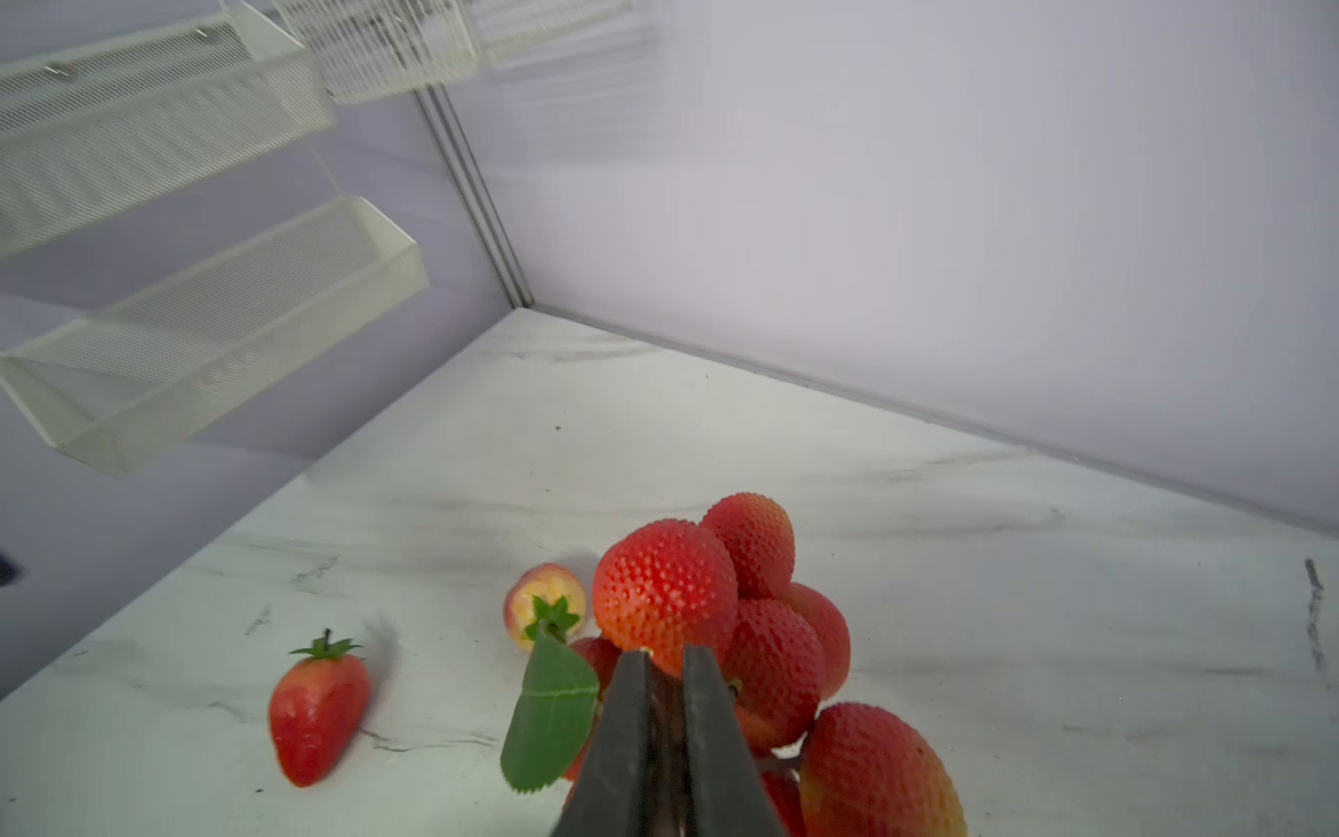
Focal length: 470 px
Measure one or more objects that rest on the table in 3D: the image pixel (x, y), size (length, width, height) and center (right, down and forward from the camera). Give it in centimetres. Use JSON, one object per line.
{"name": "red strawberry", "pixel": [314, 711], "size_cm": [7.4, 4.6, 4.7], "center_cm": [-24.4, 19.4, 33.5]}

